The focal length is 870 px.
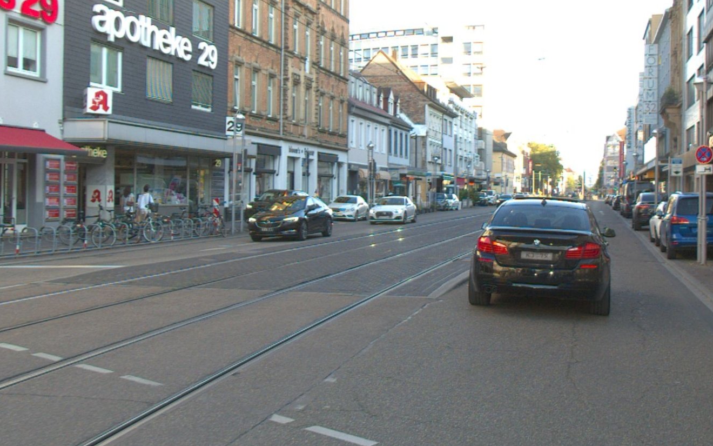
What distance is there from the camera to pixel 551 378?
748 centimetres

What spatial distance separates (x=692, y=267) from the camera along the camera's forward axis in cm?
2024

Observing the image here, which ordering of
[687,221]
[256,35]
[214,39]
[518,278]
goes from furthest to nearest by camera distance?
[256,35]
[214,39]
[687,221]
[518,278]

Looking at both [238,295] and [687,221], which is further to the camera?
[687,221]

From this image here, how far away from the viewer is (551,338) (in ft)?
31.3

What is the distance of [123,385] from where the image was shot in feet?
22.2

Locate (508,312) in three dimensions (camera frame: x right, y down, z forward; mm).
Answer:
(1983, 1115, 11426)

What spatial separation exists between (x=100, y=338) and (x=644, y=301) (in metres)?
8.46

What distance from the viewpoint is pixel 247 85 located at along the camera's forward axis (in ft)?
144

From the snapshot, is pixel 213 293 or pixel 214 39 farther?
pixel 214 39

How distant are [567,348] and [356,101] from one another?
184ft

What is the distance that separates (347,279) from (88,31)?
61.2ft

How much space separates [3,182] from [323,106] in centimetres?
2966

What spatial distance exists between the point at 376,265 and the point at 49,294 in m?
7.38

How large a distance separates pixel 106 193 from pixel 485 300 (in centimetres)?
2314

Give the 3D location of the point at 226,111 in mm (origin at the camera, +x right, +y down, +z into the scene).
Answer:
(-6153, -5046, 41222)

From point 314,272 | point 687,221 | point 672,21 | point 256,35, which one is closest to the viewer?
point 314,272

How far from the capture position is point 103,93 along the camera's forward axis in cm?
2908

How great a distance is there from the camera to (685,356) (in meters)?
8.87

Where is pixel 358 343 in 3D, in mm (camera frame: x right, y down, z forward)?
(27, 1154, 8879)

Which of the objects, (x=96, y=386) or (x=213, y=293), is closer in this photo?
(x=96, y=386)

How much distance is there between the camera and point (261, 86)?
1799 inches

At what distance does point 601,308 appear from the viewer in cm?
1123
